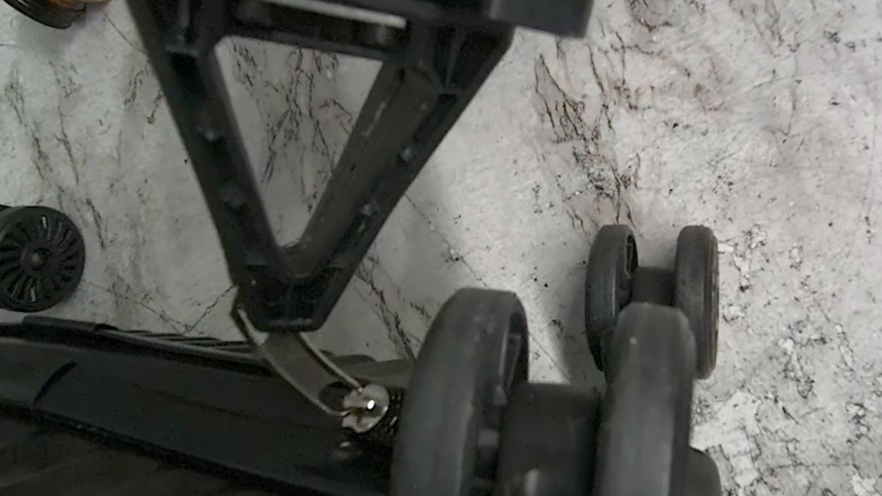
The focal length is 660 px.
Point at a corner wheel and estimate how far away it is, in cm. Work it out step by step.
Location: (643, 430)
Endpoints: (598, 461), (685, 469)
Apparent span = sqrt((685 - 598)**2 + (469 - 461)**2) = 87 px
Physical span ~ 1.1 cm
Distance from the camera = focal length * physical span / apparent span = 660 * 1.1 / 87 = 8.3 cm
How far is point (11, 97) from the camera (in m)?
0.367
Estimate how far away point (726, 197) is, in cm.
25.9
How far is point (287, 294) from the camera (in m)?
0.140
